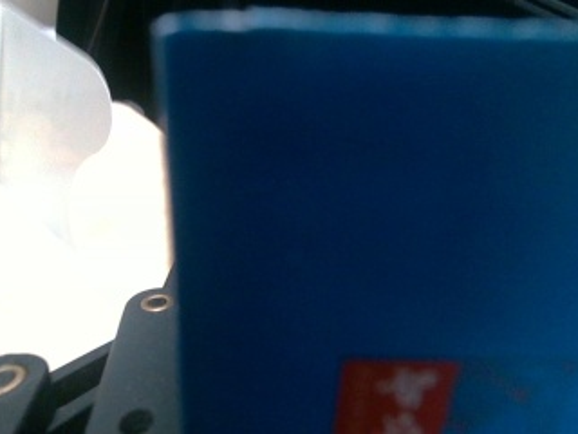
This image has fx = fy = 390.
Prompt: I'm trying to tell which is farther from the camera, the blue book near <410, 226> or the spot at <15, 192>.
Response: the spot at <15, 192>

Prompt: I'm trying to tell which is farther from the camera, the spot at <569, 353> or the metal accordion book rack near <22, 118>.
Response: the metal accordion book rack near <22, 118>

Prompt: I'm trying to tell which is farther from the camera, the spot at <116, 145> or the spot at <513, 169>.
Response: the spot at <116, 145>

Prompt: I'm trying to tell which is farther from the camera, the spot at <65, 96> or the spot at <22, 402>.
Response: the spot at <65, 96>

Prompt: Depth reading at the spot at <134, 91>? I need it in cm.
Response: 157.0 cm

